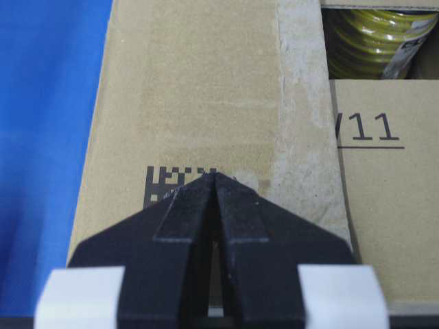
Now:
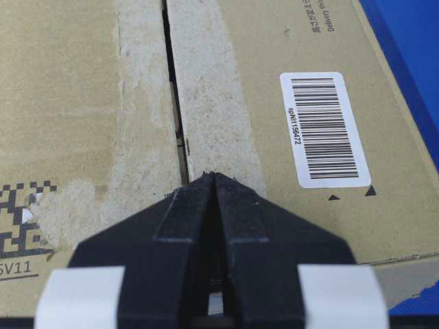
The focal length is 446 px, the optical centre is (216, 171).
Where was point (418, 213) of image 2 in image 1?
out of view
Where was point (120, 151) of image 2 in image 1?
[281, 148]
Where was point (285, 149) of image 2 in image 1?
out of view
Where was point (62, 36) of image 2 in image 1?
[222, 23]
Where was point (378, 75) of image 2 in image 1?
out of view
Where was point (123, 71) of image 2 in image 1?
[283, 66]
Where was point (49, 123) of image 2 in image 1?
[213, 111]
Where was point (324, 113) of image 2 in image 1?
out of view
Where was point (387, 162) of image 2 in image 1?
out of view
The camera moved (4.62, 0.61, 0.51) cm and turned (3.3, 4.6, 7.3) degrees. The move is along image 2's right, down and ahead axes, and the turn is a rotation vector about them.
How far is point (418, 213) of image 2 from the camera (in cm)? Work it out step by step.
In image 1: out of view, so can't triangulate
Estimated depth ≈ 16.1 cm
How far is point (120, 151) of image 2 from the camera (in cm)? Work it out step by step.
In image 1: (281, 148)
Lens distortion: small
Without the rotation = (281, 148) rotated by (-3.3, -4.6, -7.3) degrees = (243, 168)
Shift in x = 243 - 120 = 123 px
Pixels from centre = 243 - 216 = 27 px
Depth = (focal length × move right - pixels from centre × move ahead) / shift = (446 × 4.62 - 27 × 0.51) / 123 = (2060.52 - 13.77) / 123 = 2046.75 / 123 = 16.6 cm
